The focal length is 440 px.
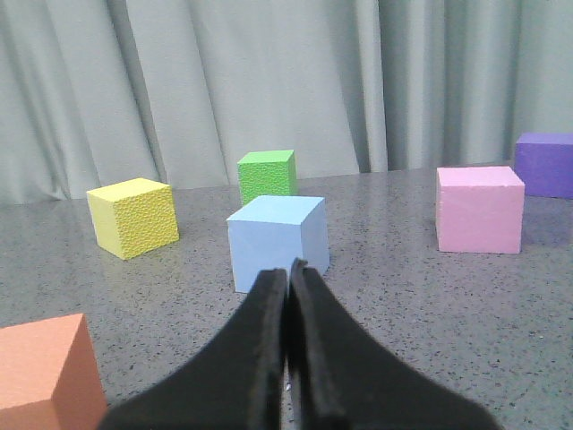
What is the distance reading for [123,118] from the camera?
0.616m

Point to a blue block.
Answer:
(276,245)

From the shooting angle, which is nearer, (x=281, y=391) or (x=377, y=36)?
(x=281, y=391)

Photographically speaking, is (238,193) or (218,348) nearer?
(218,348)

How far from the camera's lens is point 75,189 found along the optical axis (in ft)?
2.136

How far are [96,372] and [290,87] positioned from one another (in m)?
0.473

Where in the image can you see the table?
(403,305)

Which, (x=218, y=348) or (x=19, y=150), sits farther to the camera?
(x=19, y=150)

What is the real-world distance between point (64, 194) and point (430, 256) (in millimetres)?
537

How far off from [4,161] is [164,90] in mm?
259

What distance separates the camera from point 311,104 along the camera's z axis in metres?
0.622

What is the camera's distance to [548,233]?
396mm

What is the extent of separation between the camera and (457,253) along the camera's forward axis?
373 millimetres

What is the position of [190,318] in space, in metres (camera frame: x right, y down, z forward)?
(-0.069, 0.088, 0.313)

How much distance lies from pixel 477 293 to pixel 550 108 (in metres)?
0.457

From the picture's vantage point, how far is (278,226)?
0.312 metres

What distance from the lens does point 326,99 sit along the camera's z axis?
619mm

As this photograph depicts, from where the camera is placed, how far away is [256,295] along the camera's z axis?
0.337 feet

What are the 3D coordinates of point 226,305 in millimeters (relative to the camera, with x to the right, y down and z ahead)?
(-45, 82, 326)
